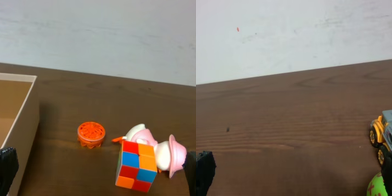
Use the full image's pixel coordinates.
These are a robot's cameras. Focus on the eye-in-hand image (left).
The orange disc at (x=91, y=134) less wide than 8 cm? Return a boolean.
true
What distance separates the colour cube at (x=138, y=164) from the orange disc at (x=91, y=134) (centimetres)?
Straight-line distance, the colour cube at (x=138, y=164) to the orange disc at (x=91, y=134): 10.8 cm.
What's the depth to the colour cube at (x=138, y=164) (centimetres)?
The camera sees the colour cube at (x=138, y=164) at a depth of 24.6 cm.
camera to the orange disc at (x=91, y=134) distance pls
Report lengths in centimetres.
The orange disc at (x=91, y=134) sits 32.6 cm from the camera.
